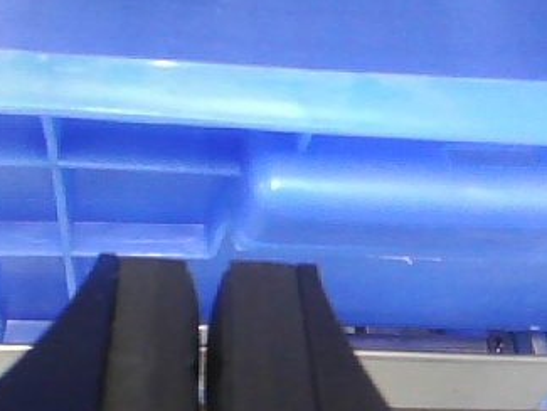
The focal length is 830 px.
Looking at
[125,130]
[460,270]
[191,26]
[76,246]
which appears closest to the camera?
[125,130]

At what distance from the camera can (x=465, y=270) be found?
26.7 cm

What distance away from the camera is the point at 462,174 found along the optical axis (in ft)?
0.622

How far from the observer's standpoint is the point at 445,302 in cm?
29.0

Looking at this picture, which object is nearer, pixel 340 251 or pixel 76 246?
pixel 340 251

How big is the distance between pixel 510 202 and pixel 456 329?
0.450ft

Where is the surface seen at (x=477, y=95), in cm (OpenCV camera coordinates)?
(4.2, -2.3, 17.6)

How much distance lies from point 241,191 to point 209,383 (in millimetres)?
102

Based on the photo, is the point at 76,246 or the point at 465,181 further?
the point at 76,246

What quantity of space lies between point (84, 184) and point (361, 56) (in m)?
0.212

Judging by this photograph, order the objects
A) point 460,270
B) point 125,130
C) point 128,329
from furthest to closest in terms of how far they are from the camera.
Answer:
point 460,270 > point 125,130 > point 128,329

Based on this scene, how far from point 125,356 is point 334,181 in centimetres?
9.9

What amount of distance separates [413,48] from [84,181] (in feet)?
0.761

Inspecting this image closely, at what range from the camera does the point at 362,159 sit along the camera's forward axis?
0.609 ft

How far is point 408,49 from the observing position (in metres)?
0.395

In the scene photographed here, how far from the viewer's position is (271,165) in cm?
18.3

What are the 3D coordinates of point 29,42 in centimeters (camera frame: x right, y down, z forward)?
(-10.8, -7.2, 35.7)

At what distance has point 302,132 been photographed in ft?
0.558

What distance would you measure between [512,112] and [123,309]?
0.342 ft

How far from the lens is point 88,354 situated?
9.0 cm

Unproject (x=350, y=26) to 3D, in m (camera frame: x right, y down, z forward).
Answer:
(0.037, -0.085, 0.396)

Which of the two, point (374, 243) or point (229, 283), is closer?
point (229, 283)

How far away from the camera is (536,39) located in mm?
410
